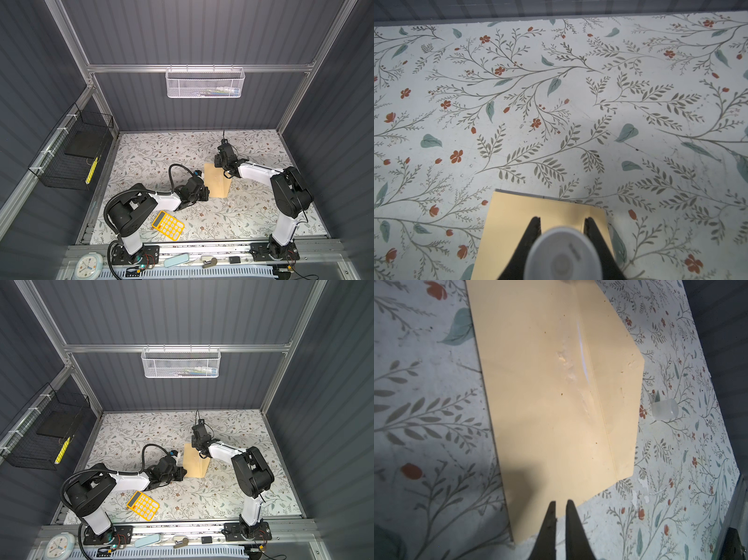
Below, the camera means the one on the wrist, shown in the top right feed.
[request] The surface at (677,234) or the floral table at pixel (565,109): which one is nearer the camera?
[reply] surface at (677,234)
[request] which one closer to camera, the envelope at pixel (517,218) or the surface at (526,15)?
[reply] envelope at pixel (517,218)
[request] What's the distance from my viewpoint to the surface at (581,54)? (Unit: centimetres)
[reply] 24.4
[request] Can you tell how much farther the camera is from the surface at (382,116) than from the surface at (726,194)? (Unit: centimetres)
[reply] 6.7
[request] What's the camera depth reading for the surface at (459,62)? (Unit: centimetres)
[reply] 25.6
